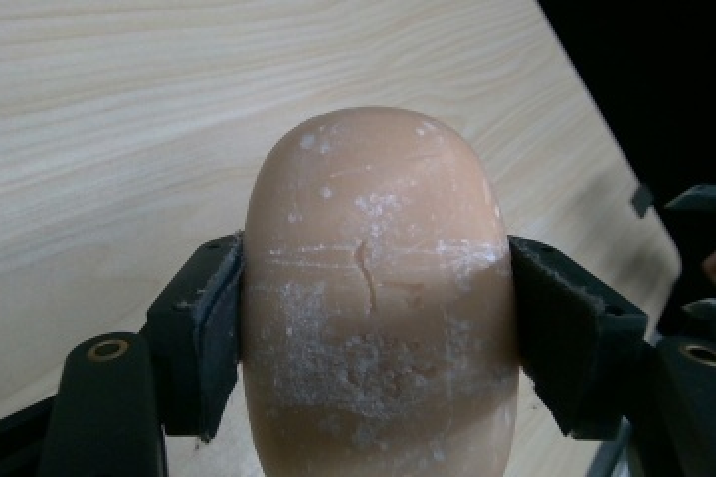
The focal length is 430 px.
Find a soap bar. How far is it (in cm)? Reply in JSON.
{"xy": [380, 362], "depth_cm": 7.5}
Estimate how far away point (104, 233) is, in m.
0.168
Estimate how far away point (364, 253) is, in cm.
7.7
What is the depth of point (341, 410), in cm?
7.5
